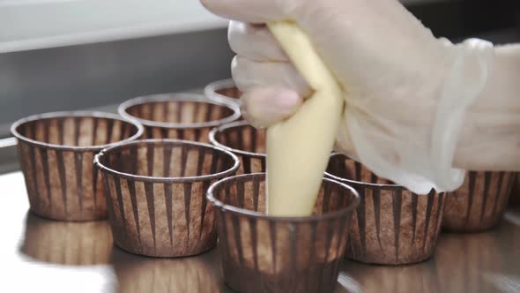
check: width of the yellow dough in piping bag < 2 inches?
Answer: yes
Am I right that the brown striped paper cup @ (163, 194) is wider than 2 inches?
Answer: yes
